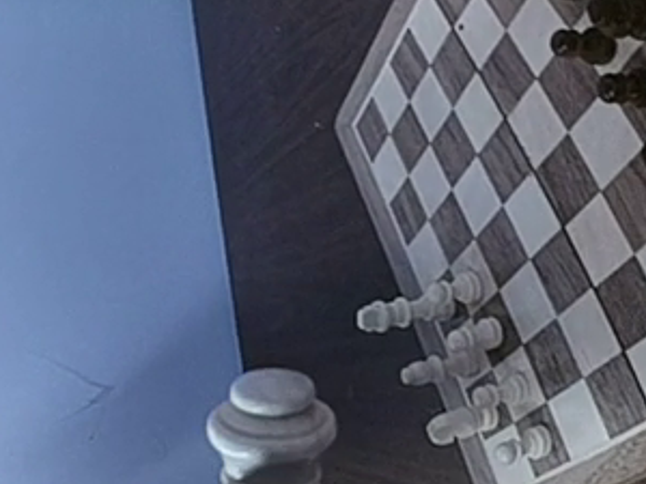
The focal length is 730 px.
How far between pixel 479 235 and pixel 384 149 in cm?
10.2

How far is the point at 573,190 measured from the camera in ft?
0.994

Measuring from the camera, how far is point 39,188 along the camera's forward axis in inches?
31.34

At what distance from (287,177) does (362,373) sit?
190 millimetres

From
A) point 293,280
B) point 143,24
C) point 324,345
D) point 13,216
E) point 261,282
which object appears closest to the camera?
point 324,345

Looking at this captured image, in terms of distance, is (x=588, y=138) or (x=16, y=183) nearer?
(x=588, y=138)

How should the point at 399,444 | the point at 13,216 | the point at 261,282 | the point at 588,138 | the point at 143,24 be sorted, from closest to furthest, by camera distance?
1. the point at 588,138
2. the point at 399,444
3. the point at 261,282
4. the point at 13,216
5. the point at 143,24

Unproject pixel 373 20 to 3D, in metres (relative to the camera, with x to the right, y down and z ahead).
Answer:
(0.036, -0.150, 0.481)

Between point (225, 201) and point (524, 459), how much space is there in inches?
20.60

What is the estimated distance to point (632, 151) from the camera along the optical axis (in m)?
0.271

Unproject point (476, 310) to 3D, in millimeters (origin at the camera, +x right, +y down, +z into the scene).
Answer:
(80, 37, 377)

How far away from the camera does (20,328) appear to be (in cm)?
76.2

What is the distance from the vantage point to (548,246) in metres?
0.323

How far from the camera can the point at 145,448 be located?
795 millimetres

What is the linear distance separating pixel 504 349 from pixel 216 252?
552 millimetres

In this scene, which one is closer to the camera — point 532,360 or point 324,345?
point 532,360

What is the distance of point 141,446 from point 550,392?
22.82 inches

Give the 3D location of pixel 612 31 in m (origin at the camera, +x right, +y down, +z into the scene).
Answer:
(0.094, -0.065, 0.215)

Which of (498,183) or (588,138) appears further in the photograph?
(498,183)

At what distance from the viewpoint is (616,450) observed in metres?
0.293

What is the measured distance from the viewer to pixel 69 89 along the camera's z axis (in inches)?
32.69

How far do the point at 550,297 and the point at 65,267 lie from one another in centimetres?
61.3

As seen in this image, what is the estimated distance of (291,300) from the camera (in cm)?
66.5
